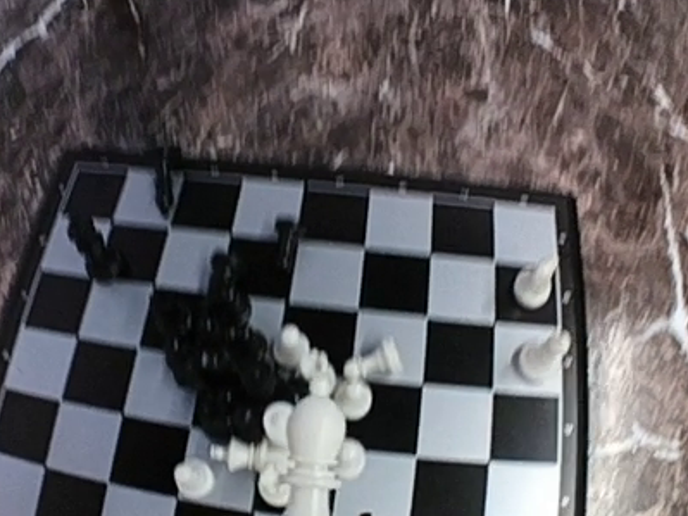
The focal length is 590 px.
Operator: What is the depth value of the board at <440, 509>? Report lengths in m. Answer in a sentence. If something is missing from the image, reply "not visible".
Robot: The board at <440, 509> sits 0.229 m from the camera.
